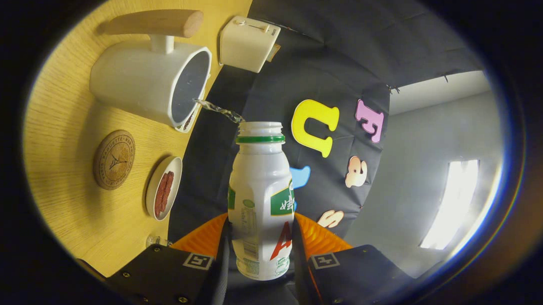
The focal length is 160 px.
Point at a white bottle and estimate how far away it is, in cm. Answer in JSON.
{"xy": [261, 187], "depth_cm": 10.2}
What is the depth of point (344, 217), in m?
0.844
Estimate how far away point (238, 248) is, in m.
0.114
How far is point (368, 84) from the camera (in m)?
0.816
